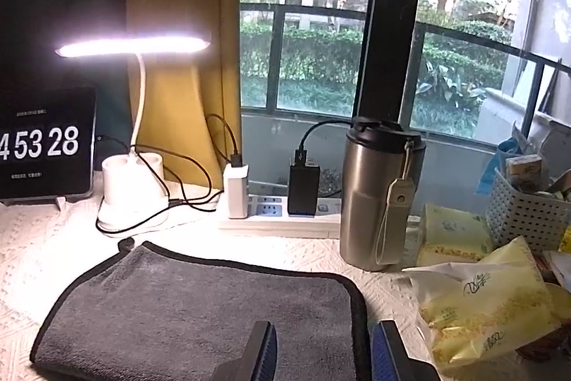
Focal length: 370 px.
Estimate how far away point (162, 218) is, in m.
0.476
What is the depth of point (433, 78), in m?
1.956
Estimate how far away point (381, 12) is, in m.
0.498
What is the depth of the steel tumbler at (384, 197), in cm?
40.6
